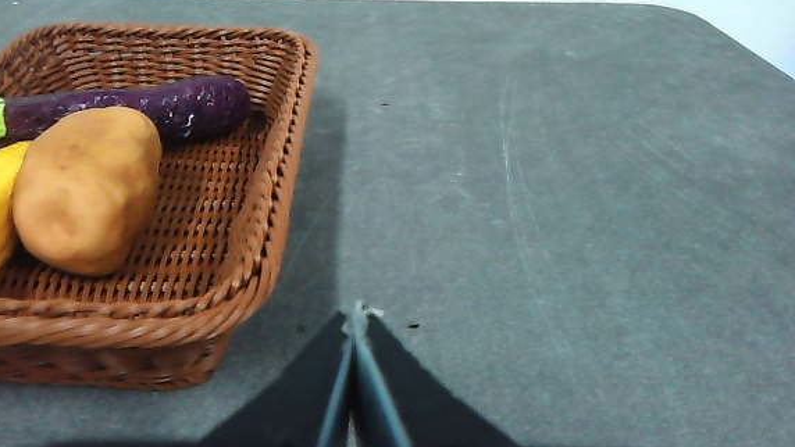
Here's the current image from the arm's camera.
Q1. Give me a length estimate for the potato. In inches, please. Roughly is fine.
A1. 3 in

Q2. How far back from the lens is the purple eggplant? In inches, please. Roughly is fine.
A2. 15 in

